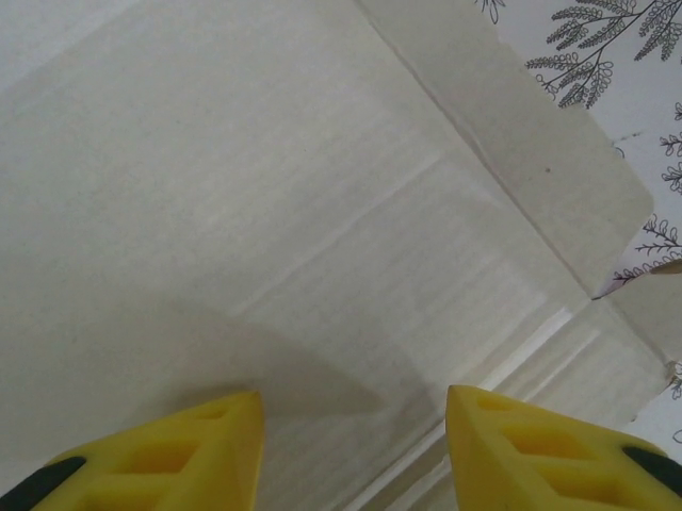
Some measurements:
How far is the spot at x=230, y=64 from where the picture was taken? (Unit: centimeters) 10.6 centimeters.
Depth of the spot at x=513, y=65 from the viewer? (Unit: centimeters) 11.2 centimeters.
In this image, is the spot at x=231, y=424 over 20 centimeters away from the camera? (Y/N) N.
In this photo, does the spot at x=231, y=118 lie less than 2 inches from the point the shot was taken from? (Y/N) N.
